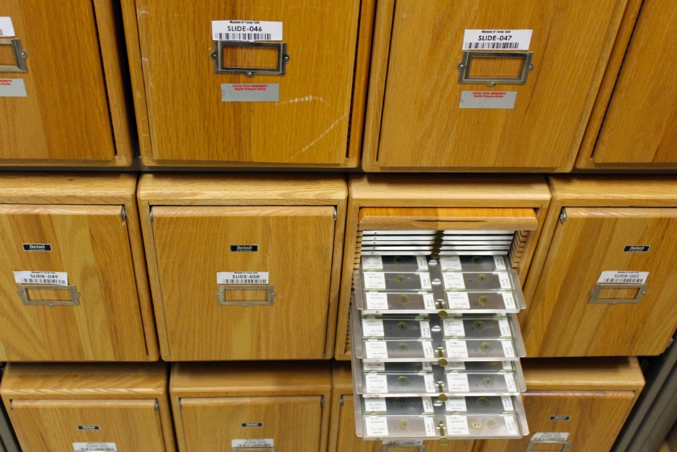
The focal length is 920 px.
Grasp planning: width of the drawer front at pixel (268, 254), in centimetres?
Roughly 19.5 cm.

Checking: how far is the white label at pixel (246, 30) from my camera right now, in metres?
Roughly 0.904 m.

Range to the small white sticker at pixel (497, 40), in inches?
Roughly 36.1 in.

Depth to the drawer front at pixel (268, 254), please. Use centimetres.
Roughly 103.8 cm.

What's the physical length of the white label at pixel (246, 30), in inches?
Roughly 2.7 in.

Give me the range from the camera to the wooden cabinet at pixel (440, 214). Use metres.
Roughly 1.021 m.

